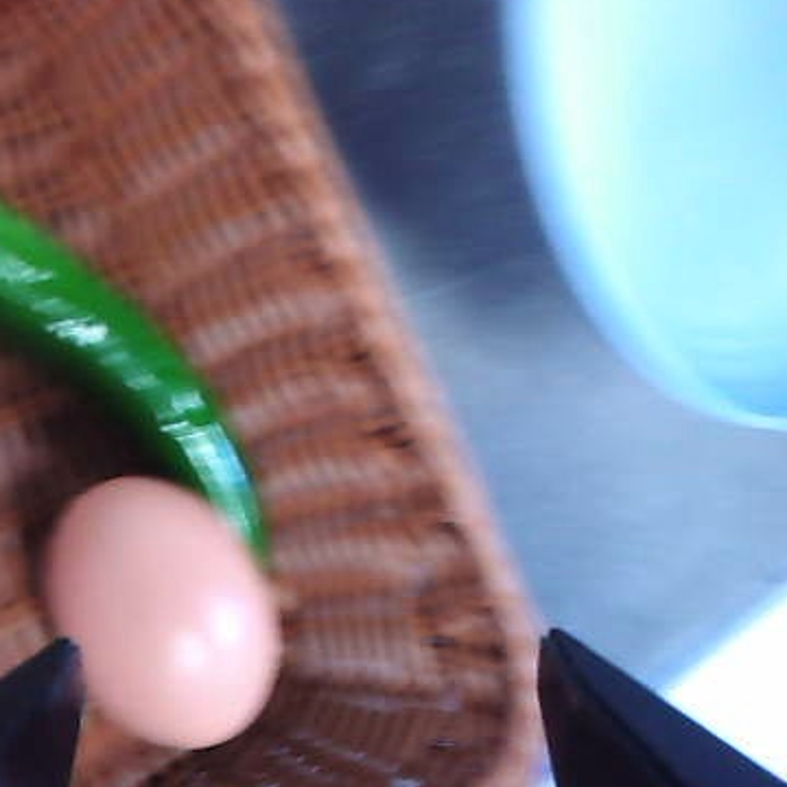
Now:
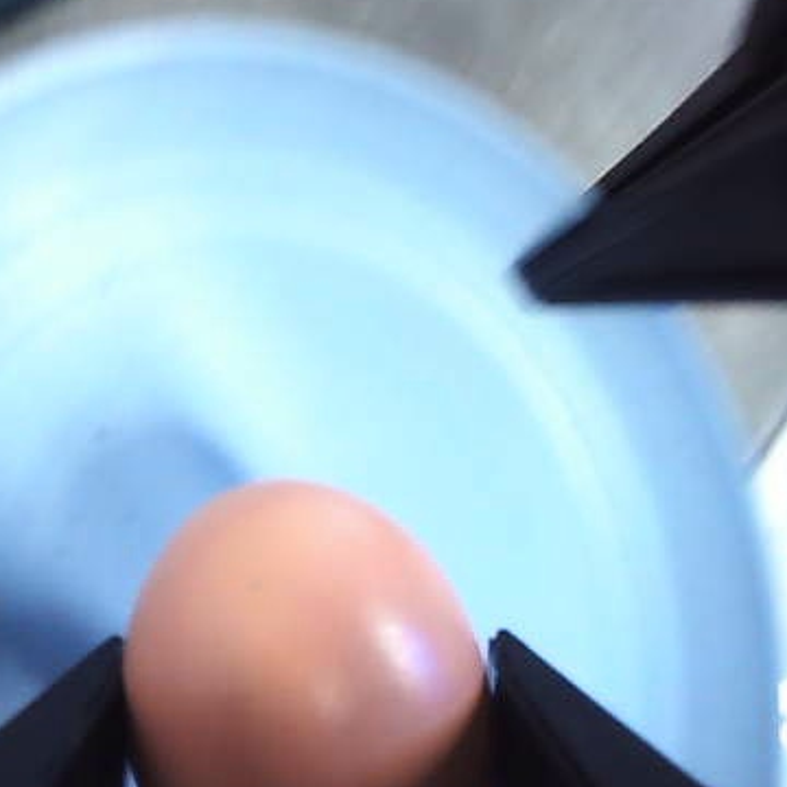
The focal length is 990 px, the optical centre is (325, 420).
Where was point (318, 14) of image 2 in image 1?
hidden
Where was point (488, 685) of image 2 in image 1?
on the gripper
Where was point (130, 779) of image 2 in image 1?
on the gripper
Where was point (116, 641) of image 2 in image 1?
on the gripper
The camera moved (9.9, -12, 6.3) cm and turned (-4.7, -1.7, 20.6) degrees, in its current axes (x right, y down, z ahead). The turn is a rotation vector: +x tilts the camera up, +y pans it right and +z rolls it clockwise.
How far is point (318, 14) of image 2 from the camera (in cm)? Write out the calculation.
Same point in image 1: hidden, so can't triangulate
Estimated depth: about 33.5 cm
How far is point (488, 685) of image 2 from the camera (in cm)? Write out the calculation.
Same point in image 1: it moves with the camera, so can't triangulate
Estimated depth: about 11.3 cm
